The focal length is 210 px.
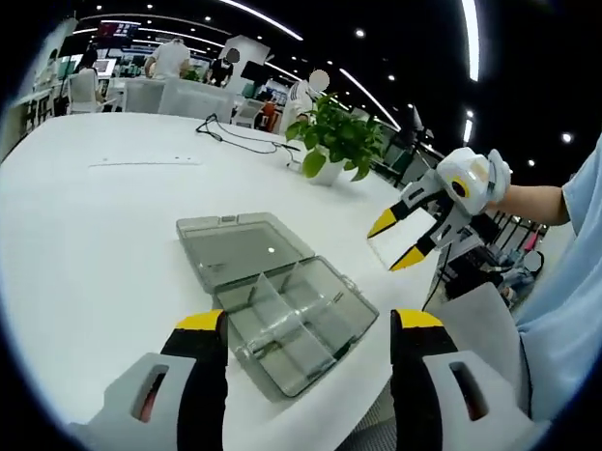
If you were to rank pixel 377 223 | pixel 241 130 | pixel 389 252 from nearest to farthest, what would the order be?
pixel 377 223 < pixel 389 252 < pixel 241 130

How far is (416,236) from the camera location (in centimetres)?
74.8

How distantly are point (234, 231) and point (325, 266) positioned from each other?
0.133 m

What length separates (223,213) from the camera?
33.5 centimetres

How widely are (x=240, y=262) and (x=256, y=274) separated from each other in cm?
3.5

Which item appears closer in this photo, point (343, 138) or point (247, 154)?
point (343, 138)

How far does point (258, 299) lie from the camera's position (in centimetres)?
20.7

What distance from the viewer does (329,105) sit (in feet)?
2.042

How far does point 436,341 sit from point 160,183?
0.429 metres

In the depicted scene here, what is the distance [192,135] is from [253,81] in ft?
10.928

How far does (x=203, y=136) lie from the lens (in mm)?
636

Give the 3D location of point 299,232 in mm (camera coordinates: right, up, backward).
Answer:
(-4, -13, -392)

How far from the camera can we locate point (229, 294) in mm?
185

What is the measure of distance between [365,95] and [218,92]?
4798 mm

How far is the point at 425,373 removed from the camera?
5.0 centimetres

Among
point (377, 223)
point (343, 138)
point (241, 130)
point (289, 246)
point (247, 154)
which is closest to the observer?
point (377, 223)

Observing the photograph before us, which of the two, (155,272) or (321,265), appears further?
(321,265)

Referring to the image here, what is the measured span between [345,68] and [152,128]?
5029 mm

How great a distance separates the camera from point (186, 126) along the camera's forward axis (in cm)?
66.9

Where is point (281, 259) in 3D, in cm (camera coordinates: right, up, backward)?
(-2.5, -4.4, -26.5)

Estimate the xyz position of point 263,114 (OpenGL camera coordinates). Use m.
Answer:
(-0.737, 2.124, -3.453)

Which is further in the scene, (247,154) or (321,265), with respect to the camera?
(247,154)

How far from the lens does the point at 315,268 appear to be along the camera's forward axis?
0.276 meters
